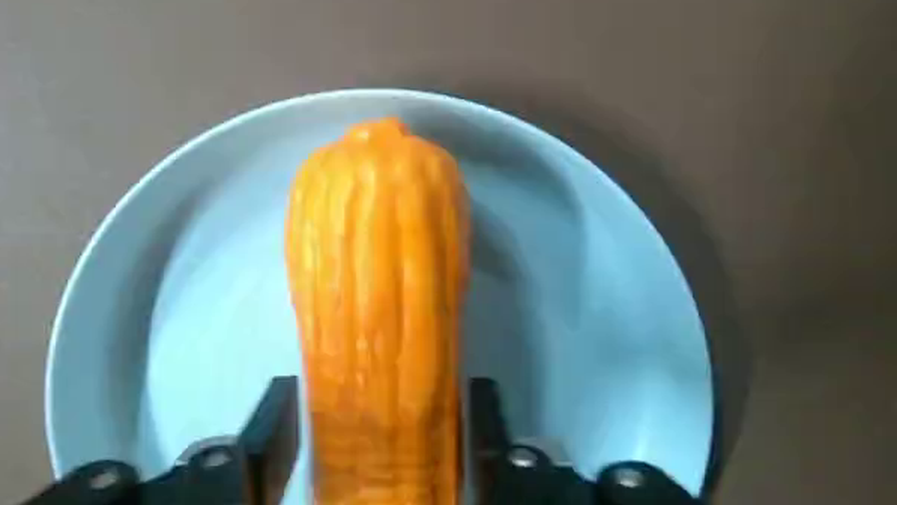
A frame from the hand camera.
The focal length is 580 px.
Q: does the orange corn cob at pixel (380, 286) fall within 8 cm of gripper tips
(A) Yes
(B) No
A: A
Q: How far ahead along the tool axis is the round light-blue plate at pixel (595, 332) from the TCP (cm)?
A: 1.8 cm
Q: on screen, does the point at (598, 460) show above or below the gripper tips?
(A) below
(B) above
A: A
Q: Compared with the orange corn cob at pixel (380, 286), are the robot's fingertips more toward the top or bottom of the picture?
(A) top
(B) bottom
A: B
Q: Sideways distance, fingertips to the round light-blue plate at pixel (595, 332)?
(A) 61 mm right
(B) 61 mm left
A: A
